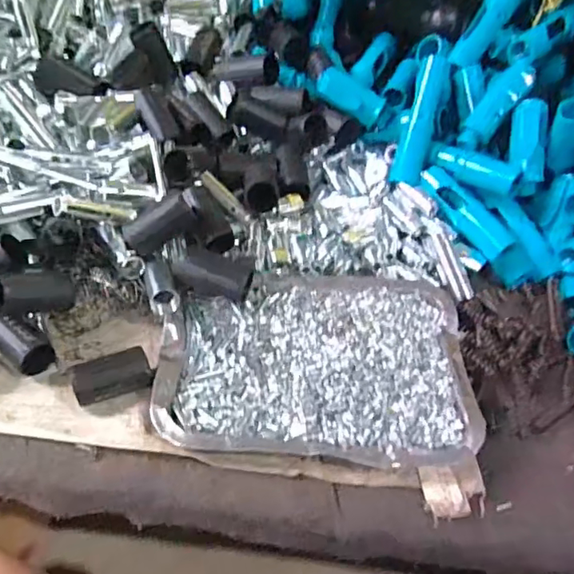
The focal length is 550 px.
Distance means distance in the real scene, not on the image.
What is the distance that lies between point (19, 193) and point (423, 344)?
1.249 feet

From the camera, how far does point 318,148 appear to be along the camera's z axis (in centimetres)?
66.5

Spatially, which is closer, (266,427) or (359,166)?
(266,427)

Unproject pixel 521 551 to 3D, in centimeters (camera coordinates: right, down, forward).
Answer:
(16.7, 19.2, 39.0)

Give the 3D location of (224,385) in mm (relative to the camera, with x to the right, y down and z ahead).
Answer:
(-52, 83, 437)

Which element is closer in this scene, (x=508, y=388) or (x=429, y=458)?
(x=429, y=458)

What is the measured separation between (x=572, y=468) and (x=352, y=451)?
0.19m

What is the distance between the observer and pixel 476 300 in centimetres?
54.2

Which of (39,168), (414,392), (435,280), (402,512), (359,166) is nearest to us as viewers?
(402,512)

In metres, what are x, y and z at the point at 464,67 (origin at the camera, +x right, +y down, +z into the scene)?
(0.182, -0.223, 0.659)

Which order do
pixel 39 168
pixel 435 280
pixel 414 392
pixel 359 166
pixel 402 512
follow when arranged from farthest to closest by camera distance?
pixel 359 166 → pixel 435 280 → pixel 39 168 → pixel 414 392 → pixel 402 512

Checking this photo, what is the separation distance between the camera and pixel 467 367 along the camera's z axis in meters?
0.48

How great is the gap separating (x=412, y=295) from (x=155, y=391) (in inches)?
9.97

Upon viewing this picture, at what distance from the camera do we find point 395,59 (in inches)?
29.19

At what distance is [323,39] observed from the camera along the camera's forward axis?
0.75 meters

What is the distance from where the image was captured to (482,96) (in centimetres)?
65.2

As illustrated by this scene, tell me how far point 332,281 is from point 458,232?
0.532 feet

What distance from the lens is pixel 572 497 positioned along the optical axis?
438mm

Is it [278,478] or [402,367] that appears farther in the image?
[402,367]

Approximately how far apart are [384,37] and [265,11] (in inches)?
6.00

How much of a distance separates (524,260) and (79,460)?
470mm

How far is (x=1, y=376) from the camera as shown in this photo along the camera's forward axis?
425 mm

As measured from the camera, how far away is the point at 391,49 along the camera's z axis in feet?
2.43
